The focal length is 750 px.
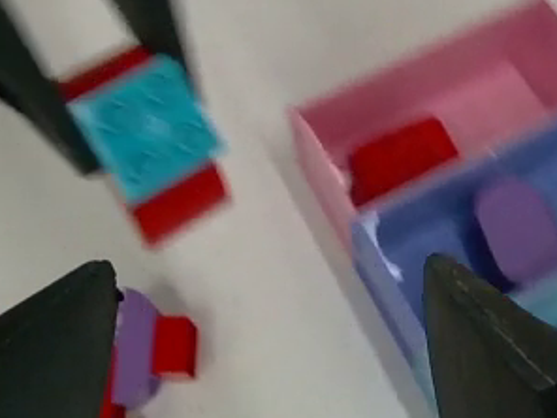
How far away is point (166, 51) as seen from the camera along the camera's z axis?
0.221 meters

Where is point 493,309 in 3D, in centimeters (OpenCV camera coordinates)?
(3.2, 1.5, 11.0)

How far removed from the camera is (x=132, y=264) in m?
0.462

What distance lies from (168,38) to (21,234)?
11.69 inches

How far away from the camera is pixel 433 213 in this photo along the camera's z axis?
43.5 centimetres

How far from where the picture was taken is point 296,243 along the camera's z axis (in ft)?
1.499

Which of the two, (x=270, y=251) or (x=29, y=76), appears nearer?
(x=29, y=76)

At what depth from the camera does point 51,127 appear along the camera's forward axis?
0.211m

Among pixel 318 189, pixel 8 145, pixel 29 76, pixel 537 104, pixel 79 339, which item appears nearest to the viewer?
pixel 79 339

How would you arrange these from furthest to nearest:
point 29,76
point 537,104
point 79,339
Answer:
1. point 537,104
2. point 29,76
3. point 79,339

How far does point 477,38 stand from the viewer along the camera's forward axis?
0.436m

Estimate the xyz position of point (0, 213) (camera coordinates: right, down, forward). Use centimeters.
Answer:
(-17.9, 0.3, 48.4)

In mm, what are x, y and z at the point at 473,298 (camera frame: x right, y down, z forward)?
(31, 14, 117)

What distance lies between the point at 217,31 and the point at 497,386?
1.497 ft

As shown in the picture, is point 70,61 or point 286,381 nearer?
point 286,381

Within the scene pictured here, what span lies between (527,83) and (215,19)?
0.720 feet

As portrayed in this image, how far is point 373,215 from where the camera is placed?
1.271 ft

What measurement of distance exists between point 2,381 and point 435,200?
0.345 meters

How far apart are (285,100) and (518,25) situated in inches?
6.12

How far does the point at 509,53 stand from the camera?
0.473 meters

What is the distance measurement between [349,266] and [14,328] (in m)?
0.350

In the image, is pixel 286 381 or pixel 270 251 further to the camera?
pixel 270 251

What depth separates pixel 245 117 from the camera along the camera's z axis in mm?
493
